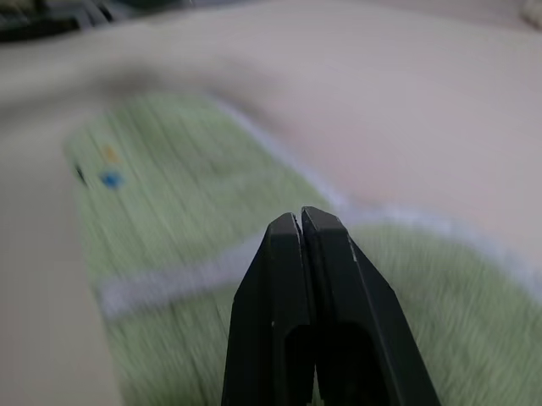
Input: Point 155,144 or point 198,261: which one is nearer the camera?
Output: point 198,261
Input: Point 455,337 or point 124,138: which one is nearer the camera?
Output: point 455,337
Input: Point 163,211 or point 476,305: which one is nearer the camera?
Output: point 476,305
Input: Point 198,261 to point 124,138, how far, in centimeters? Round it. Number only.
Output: 13
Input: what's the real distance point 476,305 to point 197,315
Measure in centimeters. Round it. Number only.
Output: 8
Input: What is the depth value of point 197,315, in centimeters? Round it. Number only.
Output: 10
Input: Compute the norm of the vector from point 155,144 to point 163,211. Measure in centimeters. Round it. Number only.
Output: 7
